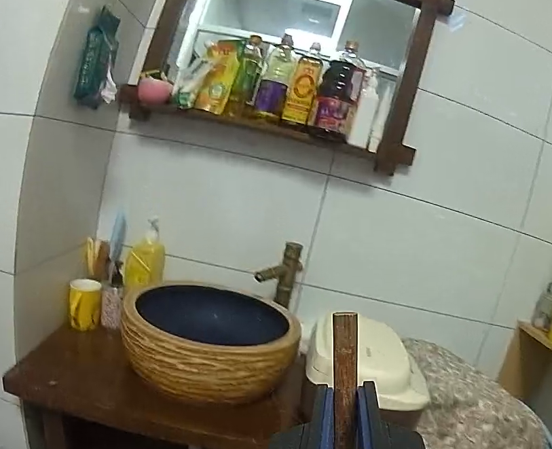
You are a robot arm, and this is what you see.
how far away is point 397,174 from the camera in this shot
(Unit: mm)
1079 millimeters

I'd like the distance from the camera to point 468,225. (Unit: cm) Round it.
109 centimeters

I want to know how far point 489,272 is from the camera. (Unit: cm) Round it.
111 centimeters

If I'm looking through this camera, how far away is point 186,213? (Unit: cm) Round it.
109 centimeters

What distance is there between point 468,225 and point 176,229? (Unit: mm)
807 millimeters

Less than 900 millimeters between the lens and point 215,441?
yep

